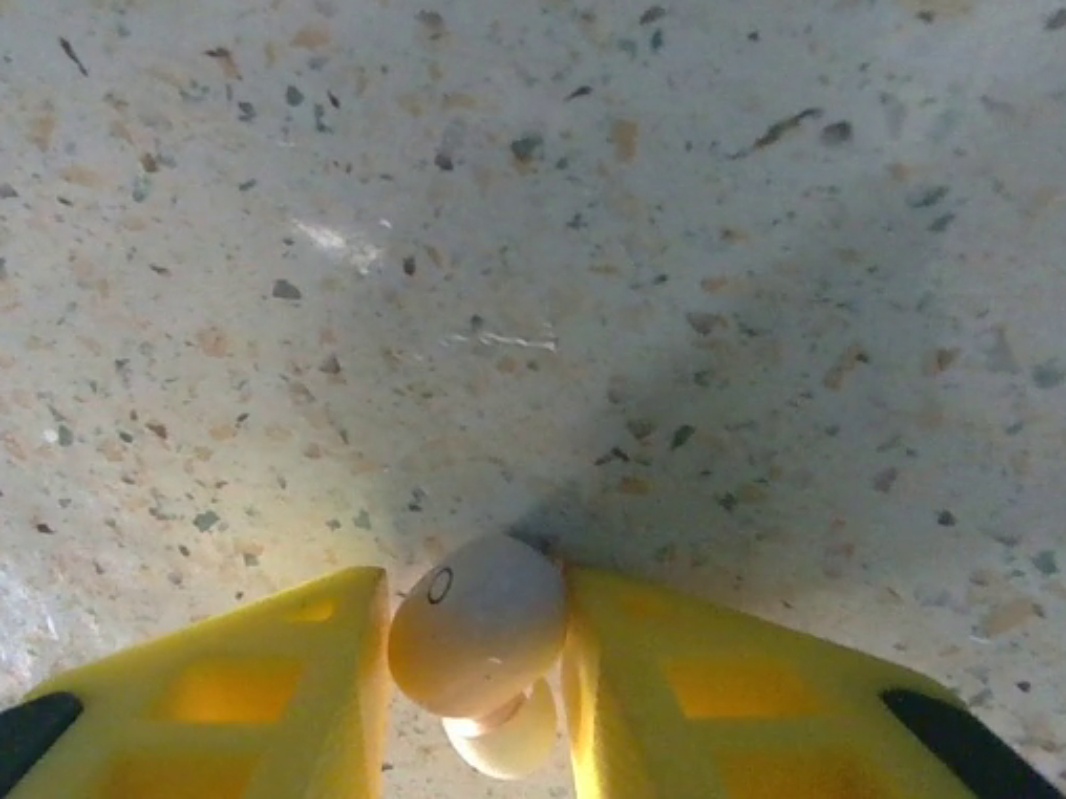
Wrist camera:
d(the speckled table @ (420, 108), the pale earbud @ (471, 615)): 49 mm
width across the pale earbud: 18 mm
